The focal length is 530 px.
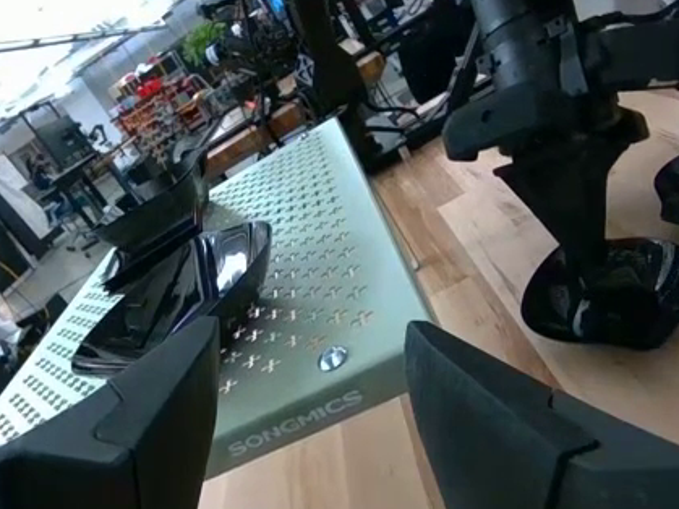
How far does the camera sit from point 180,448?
0.236 feet

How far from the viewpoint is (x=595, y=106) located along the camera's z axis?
0.972 feet

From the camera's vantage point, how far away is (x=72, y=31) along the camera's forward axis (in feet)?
14.587

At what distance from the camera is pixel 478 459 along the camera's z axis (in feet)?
0.263

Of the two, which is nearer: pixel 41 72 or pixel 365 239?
pixel 365 239

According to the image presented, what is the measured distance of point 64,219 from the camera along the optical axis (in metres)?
3.959

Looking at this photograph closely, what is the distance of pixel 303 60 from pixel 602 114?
1.410ft

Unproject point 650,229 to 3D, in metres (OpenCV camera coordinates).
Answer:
(0.205, -0.017, 0.375)

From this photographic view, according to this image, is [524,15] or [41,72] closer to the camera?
[524,15]

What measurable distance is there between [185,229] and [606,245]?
0.266 metres

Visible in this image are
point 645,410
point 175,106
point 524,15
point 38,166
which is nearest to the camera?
point 645,410

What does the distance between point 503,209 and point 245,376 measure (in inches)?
14.51

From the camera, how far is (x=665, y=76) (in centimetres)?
27.0

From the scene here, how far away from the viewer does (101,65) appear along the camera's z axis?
14.487ft

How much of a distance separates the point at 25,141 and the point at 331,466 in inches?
186.54

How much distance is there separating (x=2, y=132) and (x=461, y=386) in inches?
196.82

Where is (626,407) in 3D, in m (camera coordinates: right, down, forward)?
(0.141, 0.076, 0.278)

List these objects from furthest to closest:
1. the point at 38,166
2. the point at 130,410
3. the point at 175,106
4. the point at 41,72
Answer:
the point at 41,72, the point at 38,166, the point at 175,106, the point at 130,410

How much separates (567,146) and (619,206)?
14.3cm

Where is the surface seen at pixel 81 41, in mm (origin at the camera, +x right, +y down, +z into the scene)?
(-2355, -1952, 4518)

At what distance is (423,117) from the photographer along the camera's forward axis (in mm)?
751

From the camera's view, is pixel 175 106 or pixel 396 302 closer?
pixel 396 302

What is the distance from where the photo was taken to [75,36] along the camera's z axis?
448.3cm
